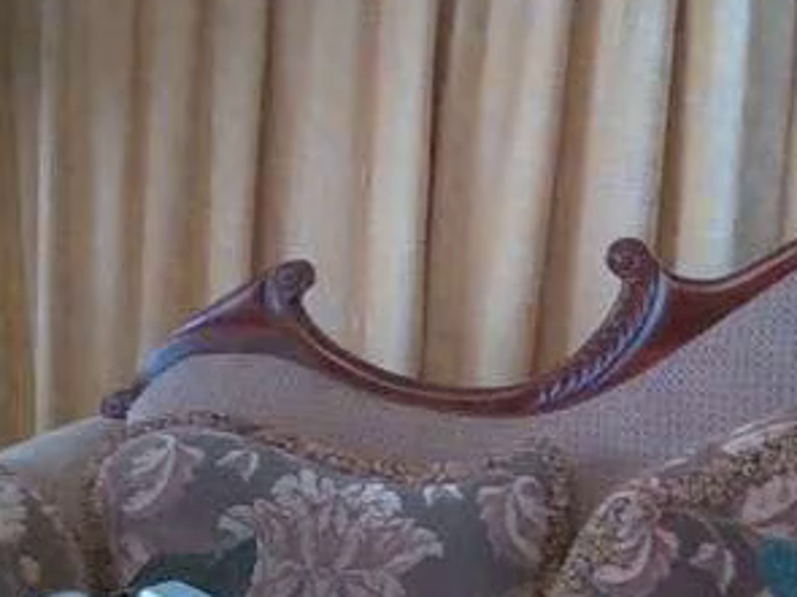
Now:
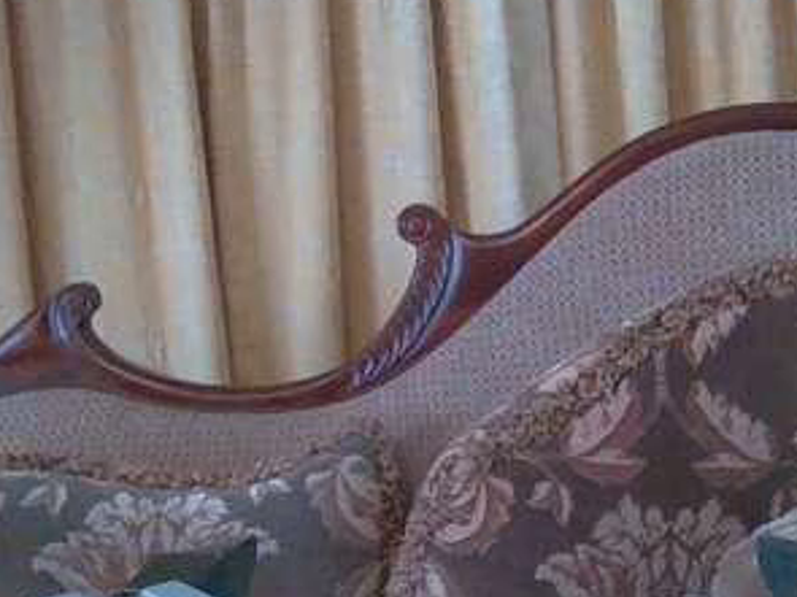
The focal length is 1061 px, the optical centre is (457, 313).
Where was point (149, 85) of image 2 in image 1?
[389, 71]
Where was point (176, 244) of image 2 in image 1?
[390, 227]
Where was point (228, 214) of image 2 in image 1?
[443, 206]
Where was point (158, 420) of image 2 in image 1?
[349, 402]
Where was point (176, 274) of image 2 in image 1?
[386, 255]
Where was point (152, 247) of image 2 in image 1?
[367, 225]
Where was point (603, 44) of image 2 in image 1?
out of view
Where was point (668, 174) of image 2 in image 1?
out of view
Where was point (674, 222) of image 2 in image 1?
out of view
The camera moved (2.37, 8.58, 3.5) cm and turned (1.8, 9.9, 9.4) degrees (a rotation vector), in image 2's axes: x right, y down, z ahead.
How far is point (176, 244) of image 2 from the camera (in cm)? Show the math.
In image 1: (390, 227)
Lens distortion: small
With the camera's turn undone = (390, 227) rotated by (-1.8, -9.9, -9.4) degrees = (192, 286)
Shift in y = 286 - 244 = 42 px
Pixels from centre = 286 - 313 = -27 px
Depth = (focal length * move down - pixels from centre * move ahead) / shift = (1061 * 8.58 - (-27) * 3.5) / 42 = (9103.38 - (-94.5)) / 42 = 9197.88 / 42 = 219.0 cm
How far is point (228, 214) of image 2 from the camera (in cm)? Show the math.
In image 1: (443, 206)
Lens distortion: small
With the camera's turn undone = (443, 206) rotated by (-1.8, -9.9, -9.4) degrees = (243, 257)
Shift in y = 257 - 214 = 43 px
Pixels from centre = 257 - 313 = -56 px
Depth = (focal length * move down - pixels from centre * move ahead) / shift = (1061 * 8.58 - (-56) * 3.5) / 43 = (9103.38 - (-196)) / 43 = 9299.38 / 43 = 216.3 cm
